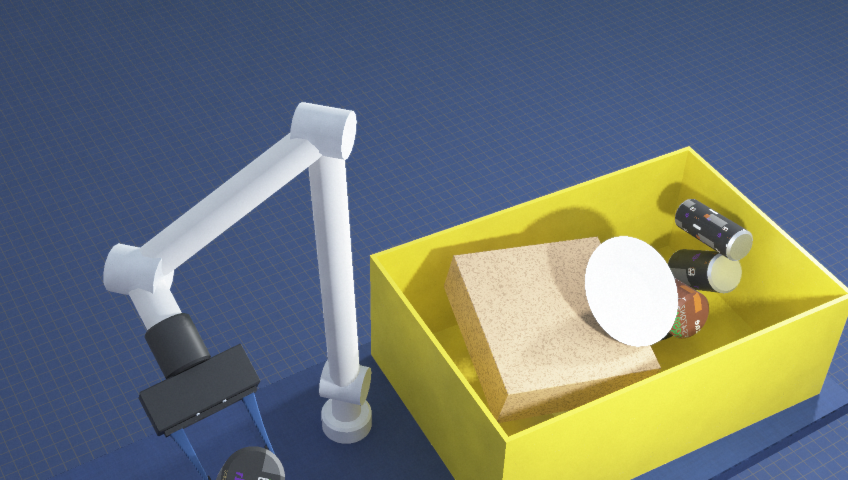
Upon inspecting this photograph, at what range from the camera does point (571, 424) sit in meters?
1.62

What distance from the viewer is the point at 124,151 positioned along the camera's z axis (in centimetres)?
354.9

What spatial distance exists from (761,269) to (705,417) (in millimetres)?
300

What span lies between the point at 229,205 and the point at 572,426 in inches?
21.96

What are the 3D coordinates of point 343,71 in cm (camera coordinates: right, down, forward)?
(-25.7, -53.9, 387.8)

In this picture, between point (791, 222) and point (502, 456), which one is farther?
point (791, 222)

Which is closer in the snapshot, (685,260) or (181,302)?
(685,260)

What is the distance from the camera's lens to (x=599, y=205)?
2.02m

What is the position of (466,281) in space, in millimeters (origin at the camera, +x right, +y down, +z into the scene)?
(63, 62, 1811)

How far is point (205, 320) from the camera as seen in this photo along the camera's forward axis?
3.05 meters

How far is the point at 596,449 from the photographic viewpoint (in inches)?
66.81

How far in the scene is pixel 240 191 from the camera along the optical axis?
4.630 ft

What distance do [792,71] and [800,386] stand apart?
89.30 inches

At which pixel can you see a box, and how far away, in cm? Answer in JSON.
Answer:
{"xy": [539, 330], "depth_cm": 177.7}

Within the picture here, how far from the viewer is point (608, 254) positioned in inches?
71.36

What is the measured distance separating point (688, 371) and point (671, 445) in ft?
0.54

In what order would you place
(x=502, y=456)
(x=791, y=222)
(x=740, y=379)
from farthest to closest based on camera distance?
(x=791, y=222)
(x=740, y=379)
(x=502, y=456)

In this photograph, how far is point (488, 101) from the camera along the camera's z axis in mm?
3772
